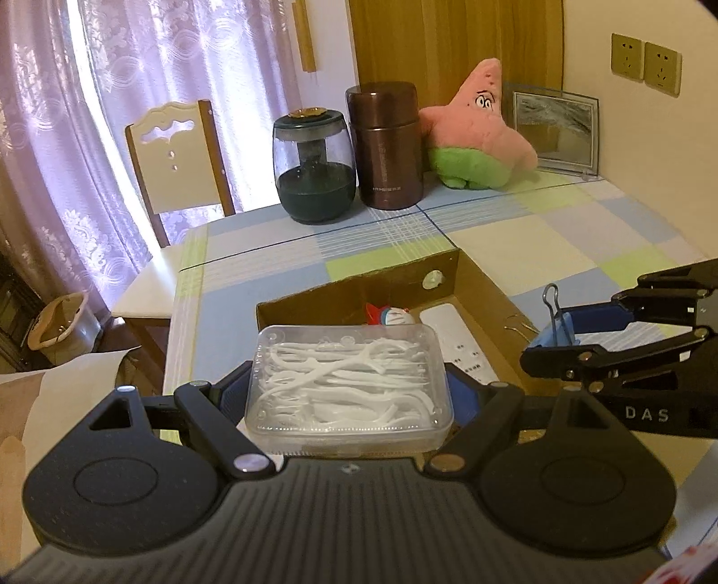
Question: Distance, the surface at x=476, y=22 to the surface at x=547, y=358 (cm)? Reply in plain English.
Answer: From the surface at x=476, y=22 to the surface at x=547, y=358 it is 60.7 cm.

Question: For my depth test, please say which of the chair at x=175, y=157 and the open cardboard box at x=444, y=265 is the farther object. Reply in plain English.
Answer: Seen from the camera, of the chair at x=175, y=157 and the open cardboard box at x=444, y=265 the further one is the chair.

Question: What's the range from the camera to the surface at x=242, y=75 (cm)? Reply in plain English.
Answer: From the lens, the surface at x=242, y=75 is about 107.8 cm away.

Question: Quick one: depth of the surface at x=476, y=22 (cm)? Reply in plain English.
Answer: Looking through the camera, the surface at x=476, y=22 is about 44.0 cm away.

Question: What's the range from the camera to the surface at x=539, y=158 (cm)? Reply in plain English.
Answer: From the lens, the surface at x=539, y=158 is about 57.4 cm away.

